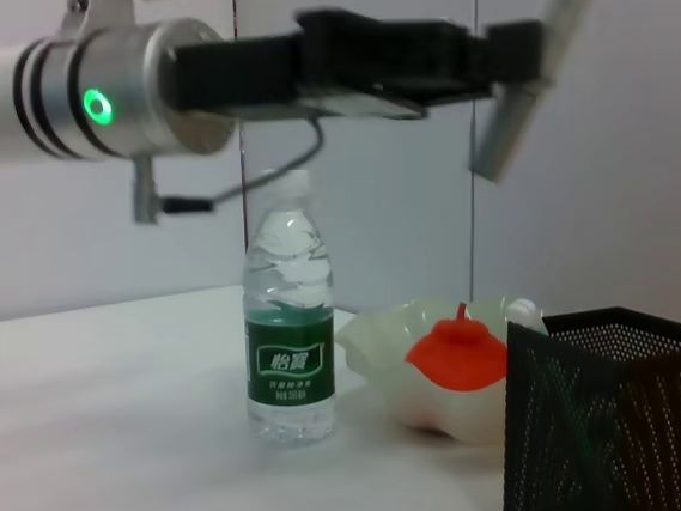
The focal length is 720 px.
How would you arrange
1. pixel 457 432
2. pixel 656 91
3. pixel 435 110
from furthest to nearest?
pixel 435 110, pixel 656 91, pixel 457 432

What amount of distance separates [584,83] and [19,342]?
576mm

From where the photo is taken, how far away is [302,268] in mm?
462

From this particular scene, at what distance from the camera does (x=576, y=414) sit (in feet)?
1.02

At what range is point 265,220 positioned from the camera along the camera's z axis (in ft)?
1.54

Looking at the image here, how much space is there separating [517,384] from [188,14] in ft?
2.46

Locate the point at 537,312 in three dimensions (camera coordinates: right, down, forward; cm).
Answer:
(9.3, 2.7, 34.1)

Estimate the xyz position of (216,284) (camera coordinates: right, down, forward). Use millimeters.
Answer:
(-169, 39, 989)

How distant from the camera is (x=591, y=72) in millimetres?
554

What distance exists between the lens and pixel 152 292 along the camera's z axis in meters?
0.94

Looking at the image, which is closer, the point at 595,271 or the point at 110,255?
the point at 595,271

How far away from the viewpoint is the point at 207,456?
1.524ft

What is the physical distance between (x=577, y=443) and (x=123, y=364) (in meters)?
0.46

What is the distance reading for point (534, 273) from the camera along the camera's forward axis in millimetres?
619

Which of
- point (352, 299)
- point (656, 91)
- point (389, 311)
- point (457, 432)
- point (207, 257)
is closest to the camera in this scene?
point (457, 432)

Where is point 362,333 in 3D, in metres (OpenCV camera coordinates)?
(0.017, 0.060, 0.558)

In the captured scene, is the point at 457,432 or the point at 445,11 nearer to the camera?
the point at 457,432

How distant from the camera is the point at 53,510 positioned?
1.317 feet

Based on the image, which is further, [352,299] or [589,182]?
[352,299]

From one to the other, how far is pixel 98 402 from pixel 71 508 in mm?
166

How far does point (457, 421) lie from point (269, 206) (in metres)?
0.18

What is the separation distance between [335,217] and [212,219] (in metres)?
0.21

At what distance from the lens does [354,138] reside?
79.0 centimetres
